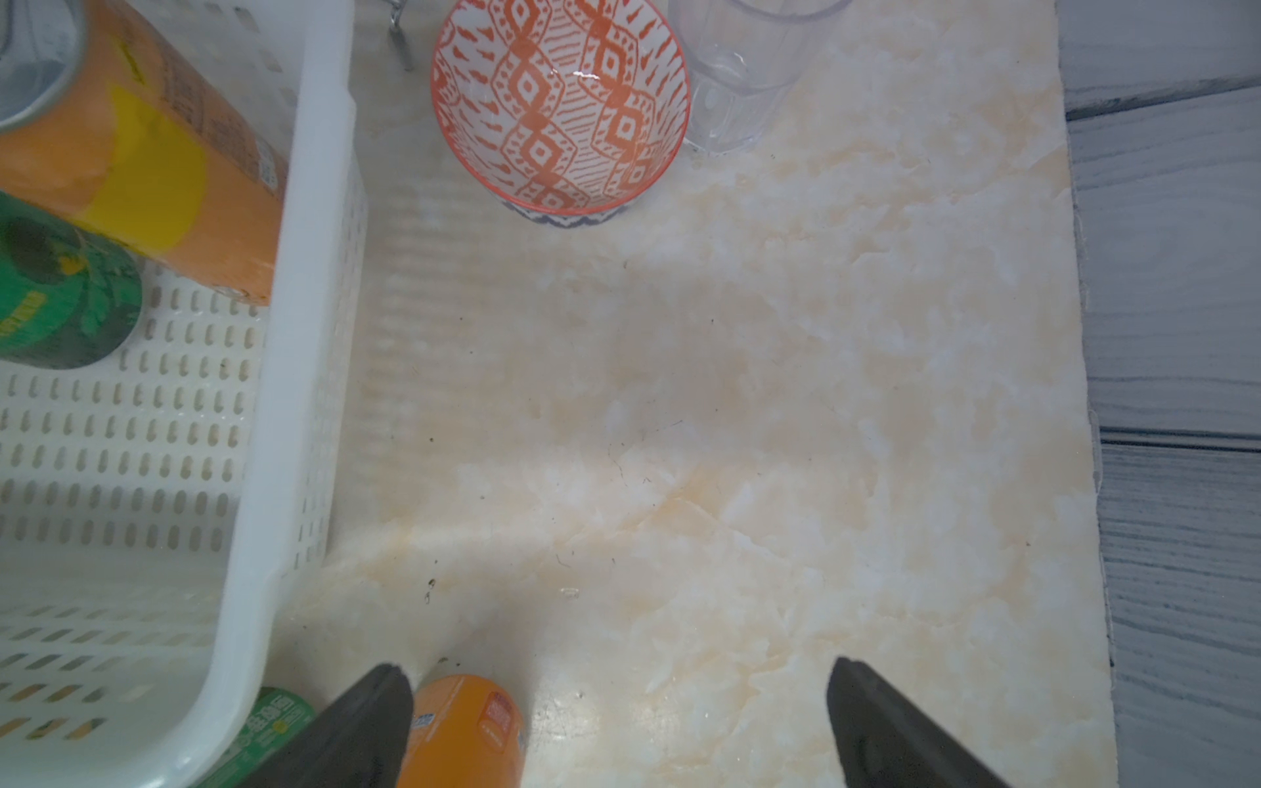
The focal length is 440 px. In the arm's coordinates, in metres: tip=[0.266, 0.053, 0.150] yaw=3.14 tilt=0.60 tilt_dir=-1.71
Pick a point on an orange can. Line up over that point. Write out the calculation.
Orange can: at (466, 743)
Spot straight below the gripper: (601, 552)
Error right in the picture ≈ -0.054 m
Error up in the picture ≈ -0.060 m
Picture right, in the arm's axes = (cos(yaw), sin(yaw)) = (cos(3.14), sin(3.14)) = (-1.000, 0.002)
Picture up, in the arm's axes = (-sin(yaw), cos(yaw)) = (-0.002, -1.000)
Move = error right · picture right + error up · picture up = -0.054 · (-1.000, 0.002) + (-0.060) · (-0.002, -1.000) = (0.054, 0.060) m
Goal = tip + move = (0.266, 0.053) + (0.054, 0.060) = (0.320, 0.113) m
Length of the move = √(0.054² + 0.060²) = 0.081 m
Lined up before the move (within 0.02 m)? 0.081 ≥ 0.02, so no
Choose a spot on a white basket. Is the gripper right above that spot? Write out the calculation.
White basket: at (168, 452)
Spot straight below the gripper: (601, 552)
Error right in the picture ≈ -0.212 m
Error up in the picture ≈ 0.047 m
Picture right, in the arm's axes = (cos(yaw), sin(yaw)) = (cos(3.14), sin(3.14)) = (-1.000, 0.002)
Picture up, in the arm's axes = (-sin(yaw), cos(yaw)) = (-0.002, -1.000)
Move = error right · picture right + error up · picture up = -0.212 · (-1.000, 0.002) + 0.047 · (-0.002, -1.000) = (0.212, -0.047) m
Goal = tip + move = (0.266, 0.053) + (0.212, -0.047) = (0.478, 0.006) m
Length of the move = √(0.212² + (-0.047)²) = 0.217 m
Lined up (within 0.02 m)? 0.217 ≥ 0.02, so no
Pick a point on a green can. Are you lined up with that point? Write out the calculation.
Green can: at (282, 712)
Spot straight below the gripper: (601, 552)
Error right in the picture ≈ -0.141 m
Error up in the picture ≈ -0.060 m
Picture right, in the arm's axes = (cos(yaw), sin(yaw)) = (cos(3.14), sin(3.14)) = (-1.000, 0.002)
Picture up, in the arm's axes = (-sin(yaw), cos(yaw)) = (-0.002, -1.000)
Move = error right · picture right + error up · picture up = -0.141 · (-1.000, 0.002) + (-0.060) · (-0.002, -1.000) = (0.141, 0.060) m
Goal = tip + move = (0.266, 0.053) + (0.141, 0.060) = (0.407, 0.113) m
Length of the move = √(0.141² + 0.060²) = 0.153 m
Lined up (within 0.02 m)? 0.153 ≥ 0.02, so no
